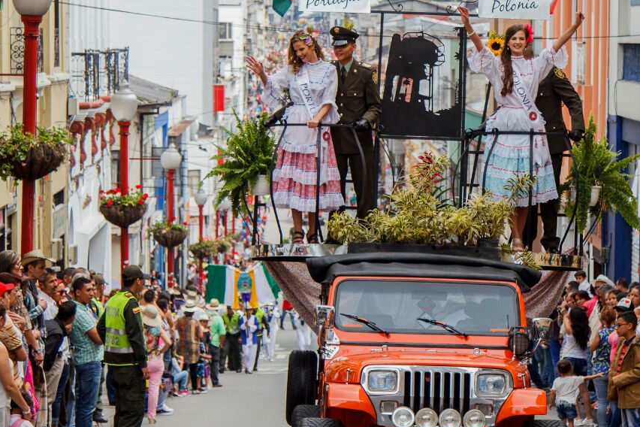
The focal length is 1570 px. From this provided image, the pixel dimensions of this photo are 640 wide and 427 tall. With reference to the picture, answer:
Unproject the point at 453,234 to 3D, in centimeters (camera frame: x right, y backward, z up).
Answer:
(116, -1366, -18)

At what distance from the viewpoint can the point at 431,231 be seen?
13688 millimetres

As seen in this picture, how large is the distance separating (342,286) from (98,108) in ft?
94.3

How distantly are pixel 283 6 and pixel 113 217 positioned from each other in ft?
47.9

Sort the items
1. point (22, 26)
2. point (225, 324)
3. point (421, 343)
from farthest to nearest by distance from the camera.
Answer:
point (225, 324) > point (22, 26) > point (421, 343)

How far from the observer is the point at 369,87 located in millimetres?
15498

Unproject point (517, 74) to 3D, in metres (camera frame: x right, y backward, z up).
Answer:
(1.88, -14.91, 1.32)

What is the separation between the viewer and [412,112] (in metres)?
15.5

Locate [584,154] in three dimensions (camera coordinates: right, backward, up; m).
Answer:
(2.62, -15.43, 0.58)

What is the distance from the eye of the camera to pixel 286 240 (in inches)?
617

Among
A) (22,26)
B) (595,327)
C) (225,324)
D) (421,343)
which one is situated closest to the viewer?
(421,343)

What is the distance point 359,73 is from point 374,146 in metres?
0.74

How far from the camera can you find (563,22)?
144ft

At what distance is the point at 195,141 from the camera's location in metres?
76.4

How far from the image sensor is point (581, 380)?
18224mm

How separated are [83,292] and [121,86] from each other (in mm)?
10881

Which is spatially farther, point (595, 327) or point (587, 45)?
point (587, 45)

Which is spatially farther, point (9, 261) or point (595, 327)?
point (595, 327)

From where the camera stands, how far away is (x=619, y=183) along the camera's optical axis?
50.4 ft

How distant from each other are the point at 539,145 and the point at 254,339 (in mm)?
27769

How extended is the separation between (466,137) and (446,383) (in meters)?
3.53

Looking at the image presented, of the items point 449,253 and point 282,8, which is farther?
point 282,8

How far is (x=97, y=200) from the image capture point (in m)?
44.0
